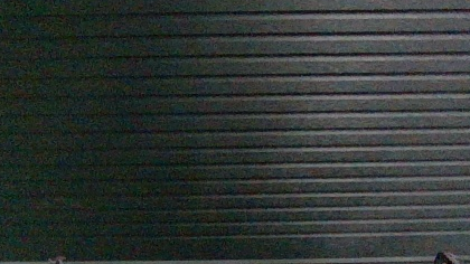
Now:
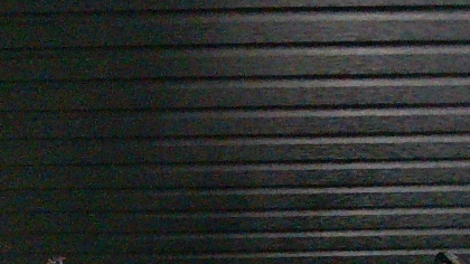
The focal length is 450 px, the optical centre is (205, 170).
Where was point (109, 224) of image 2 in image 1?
[123, 126]
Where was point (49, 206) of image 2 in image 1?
[82, 112]
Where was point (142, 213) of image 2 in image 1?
[146, 117]
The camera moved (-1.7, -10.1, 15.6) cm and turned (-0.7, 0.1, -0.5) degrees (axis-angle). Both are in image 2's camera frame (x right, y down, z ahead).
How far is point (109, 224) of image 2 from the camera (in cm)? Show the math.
Match in image 1: (123, 126)
Lens distortion: small
Without the rotation = (123, 126) rotated by (0.7, -0.1, 0.5) degrees = (122, 120)
Disparity in y = 120 - 224 = -104 px
Pixels from centre = 120 - 170 = -50 px
Depth = (focal length * move down - pixels from centre * move ahead) / disparity = (450 * (-10.1) - (-50) * 15.6) / (-104) = (-4545 - (-780)) / (-104) = -3765 / (-104) = 36.2 cm
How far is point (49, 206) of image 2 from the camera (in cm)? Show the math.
Match in image 1: (82, 112)
Lens distortion: small
Without the rotation = (82, 112) rotated by (0.7, -0.1, 0.5) degrees = (81, 105)
Disparity in y = 105 - 206 = -101 px
Pixels from centre = 105 - 170 = -65 px
Depth = (focal length * move down - pixels from centre * move ahead) / disparity = (450 * (-10.1) - (-65) * 15.6) / (-101) = (-4545 - (-1014)) / (-101) = -3531 / (-101) = 35.0 cm
